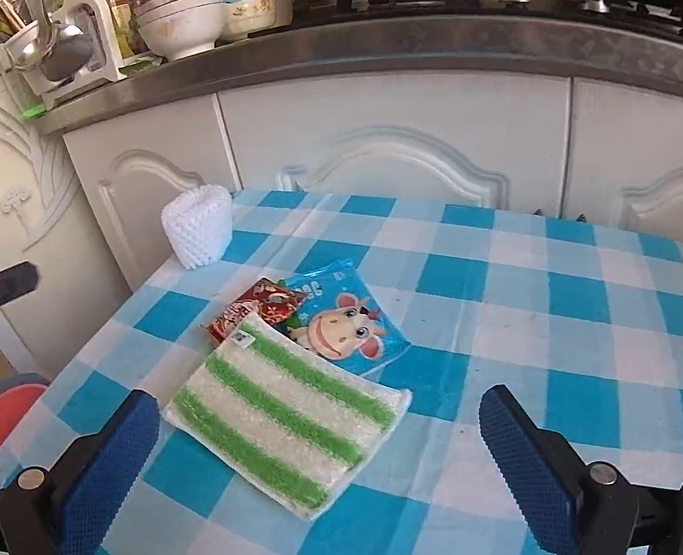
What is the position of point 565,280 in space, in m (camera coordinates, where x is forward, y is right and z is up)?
(0.311, 0.197, -0.002)

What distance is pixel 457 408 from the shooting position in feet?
0.77

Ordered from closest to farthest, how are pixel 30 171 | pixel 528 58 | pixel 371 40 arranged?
1. pixel 528 58
2. pixel 371 40
3. pixel 30 171

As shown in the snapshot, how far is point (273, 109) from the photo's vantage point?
0.44 meters

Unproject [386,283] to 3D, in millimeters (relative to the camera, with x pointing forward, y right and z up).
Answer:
(338, 38, -5)

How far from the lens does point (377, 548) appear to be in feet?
0.56

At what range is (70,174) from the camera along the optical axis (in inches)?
27.17

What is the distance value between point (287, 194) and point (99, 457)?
45.3 cm

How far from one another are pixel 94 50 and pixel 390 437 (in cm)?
65.6

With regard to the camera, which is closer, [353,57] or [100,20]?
[353,57]

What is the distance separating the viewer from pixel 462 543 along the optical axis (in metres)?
0.17

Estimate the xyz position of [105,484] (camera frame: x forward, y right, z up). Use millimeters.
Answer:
(70, -53, -48)

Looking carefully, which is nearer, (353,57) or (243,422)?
(243,422)

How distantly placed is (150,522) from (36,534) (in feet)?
0.60

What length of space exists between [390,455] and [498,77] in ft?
1.14

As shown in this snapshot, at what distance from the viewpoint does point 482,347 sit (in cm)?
27.0

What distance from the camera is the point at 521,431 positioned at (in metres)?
0.08

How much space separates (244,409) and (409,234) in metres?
0.24

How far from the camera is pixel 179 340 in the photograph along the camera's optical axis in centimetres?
31.1

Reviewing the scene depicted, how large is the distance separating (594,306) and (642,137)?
0.20 metres

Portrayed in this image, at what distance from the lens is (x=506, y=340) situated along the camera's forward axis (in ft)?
0.89

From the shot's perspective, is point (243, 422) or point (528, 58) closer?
point (243, 422)

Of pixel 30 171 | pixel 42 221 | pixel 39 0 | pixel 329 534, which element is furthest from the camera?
pixel 42 221
